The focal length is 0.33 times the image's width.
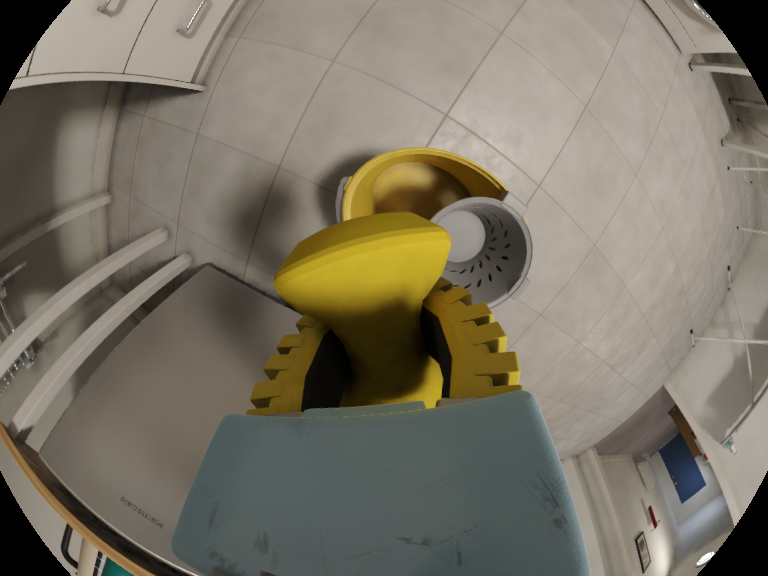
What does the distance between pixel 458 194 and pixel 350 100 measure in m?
0.379

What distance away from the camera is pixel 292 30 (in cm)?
40.8

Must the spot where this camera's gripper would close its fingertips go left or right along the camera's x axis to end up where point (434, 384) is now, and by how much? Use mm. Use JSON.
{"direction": "right", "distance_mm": 22}

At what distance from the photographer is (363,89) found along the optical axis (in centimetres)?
50.9

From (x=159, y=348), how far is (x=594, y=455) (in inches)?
121.26

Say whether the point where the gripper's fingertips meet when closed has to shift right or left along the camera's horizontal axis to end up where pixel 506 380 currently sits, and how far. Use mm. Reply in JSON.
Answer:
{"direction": "right", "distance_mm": 32}

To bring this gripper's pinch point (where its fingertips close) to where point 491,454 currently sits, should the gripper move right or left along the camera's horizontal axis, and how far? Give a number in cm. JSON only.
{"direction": "right", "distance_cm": 1.7}

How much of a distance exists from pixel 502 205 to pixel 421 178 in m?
0.304

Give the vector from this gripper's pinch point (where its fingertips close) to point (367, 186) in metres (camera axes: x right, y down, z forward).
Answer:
(-0.038, -0.226, 0.386)

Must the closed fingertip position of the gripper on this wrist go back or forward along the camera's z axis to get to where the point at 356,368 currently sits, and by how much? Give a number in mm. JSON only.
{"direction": "back", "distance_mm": 37}

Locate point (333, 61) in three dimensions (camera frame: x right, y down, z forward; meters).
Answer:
(-0.130, -0.582, 0.467)

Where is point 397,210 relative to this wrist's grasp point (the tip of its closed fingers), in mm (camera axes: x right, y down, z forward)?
(34, -214, 525)

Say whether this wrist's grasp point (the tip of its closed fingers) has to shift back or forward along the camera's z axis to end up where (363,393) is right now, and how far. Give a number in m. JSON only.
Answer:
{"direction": "back", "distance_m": 0.030}

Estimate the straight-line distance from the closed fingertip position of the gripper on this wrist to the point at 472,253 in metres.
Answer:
0.468

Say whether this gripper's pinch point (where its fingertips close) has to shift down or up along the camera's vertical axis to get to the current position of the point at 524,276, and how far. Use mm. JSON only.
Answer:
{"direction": "up", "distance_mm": 28}

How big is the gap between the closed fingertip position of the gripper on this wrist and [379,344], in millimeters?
52

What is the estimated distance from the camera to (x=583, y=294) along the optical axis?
2.526ft

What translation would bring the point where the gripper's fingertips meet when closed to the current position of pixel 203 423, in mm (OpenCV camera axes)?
(-362, 265, 231)

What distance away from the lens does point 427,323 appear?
0.100 m

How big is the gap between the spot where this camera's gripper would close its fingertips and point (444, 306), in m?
0.050
